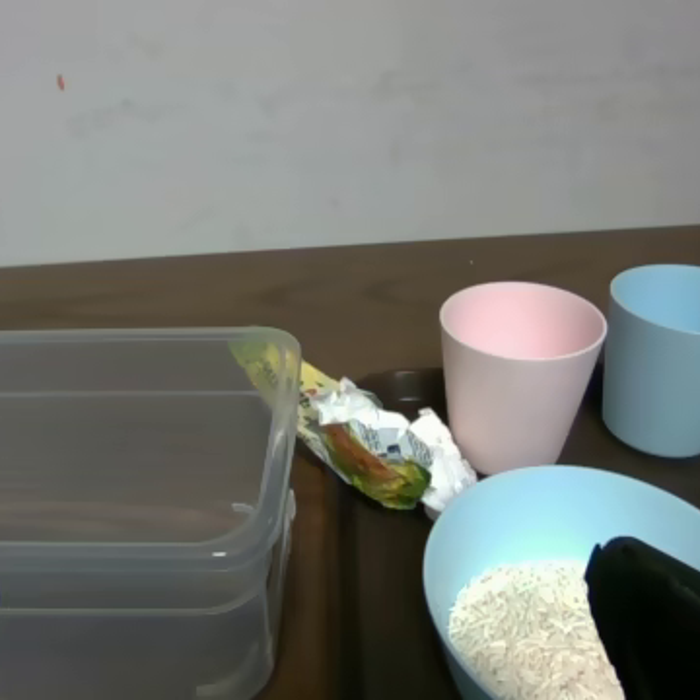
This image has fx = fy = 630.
Does a forward translation of 260 mm carry the gripper's fingertips past the point level with the bowl located at (543, 512)? True or false?
true
Does the straight-line distance between the gripper's fingertips and the rice located at (525, 638) exceed 100 mm? True or false?
true
Name the horizontal side of the gripper, as seen in the picture, where the bowl located at (543, 512) is.
right
The rice located at (525, 638) doesn't move. Which direction in the frame, up or down, does the bowl located at (543, 512) have to travel to reach it?
down
